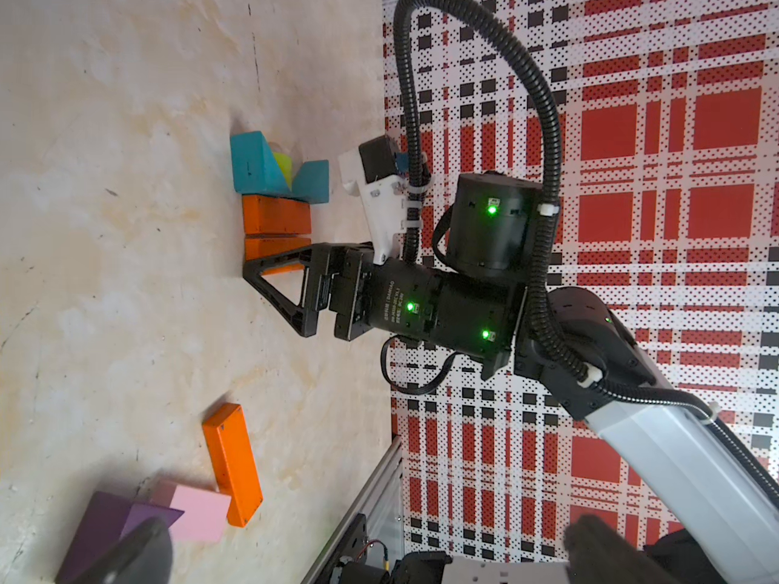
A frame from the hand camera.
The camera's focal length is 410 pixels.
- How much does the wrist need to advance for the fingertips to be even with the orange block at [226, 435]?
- 160 mm
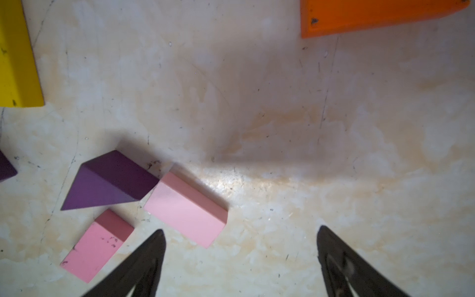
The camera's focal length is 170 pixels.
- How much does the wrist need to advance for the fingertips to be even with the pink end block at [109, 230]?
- 31 mm
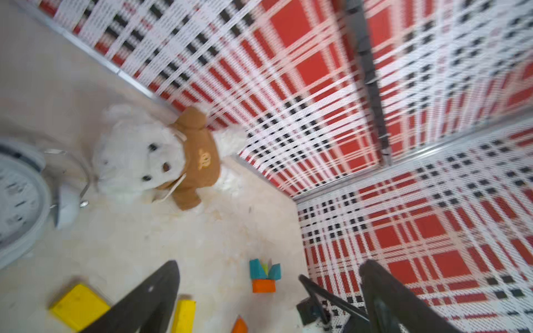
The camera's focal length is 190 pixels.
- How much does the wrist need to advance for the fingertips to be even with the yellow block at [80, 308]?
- 60 mm
